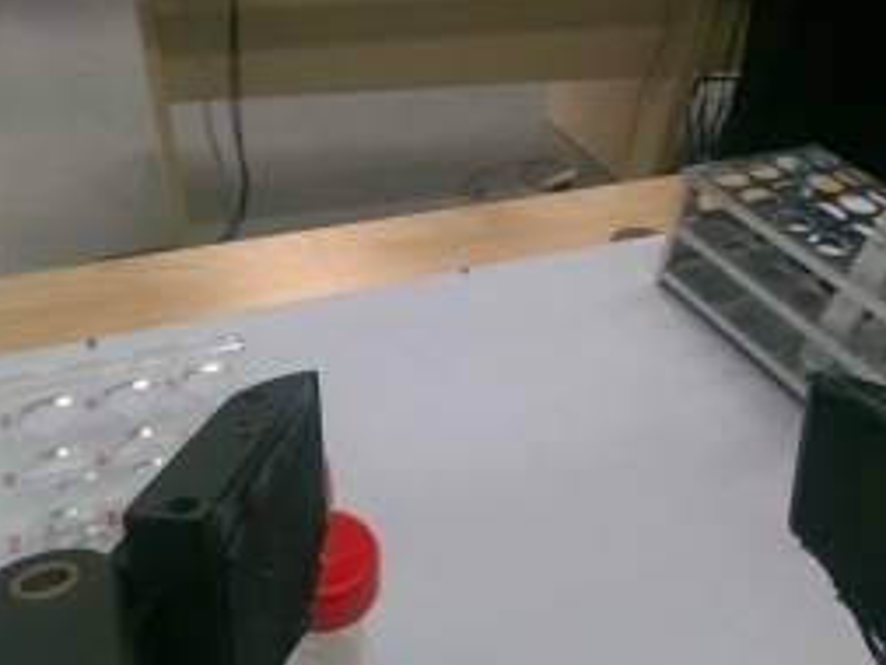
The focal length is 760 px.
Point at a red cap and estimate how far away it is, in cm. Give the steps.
Pixel: (351, 551)
Endpoints: (339, 628), (360, 518)
Size in the image = √((360 − 339)² + (628 − 518)²) = 112 px
Real size ≈ 2.0 cm
Depth = focal length × real size ÷ size in the image = 760 × 2.0 ÷ 112 = 13.6 cm
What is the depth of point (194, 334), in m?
0.374
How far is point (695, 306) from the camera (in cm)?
42.6
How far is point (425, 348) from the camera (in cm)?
38.5
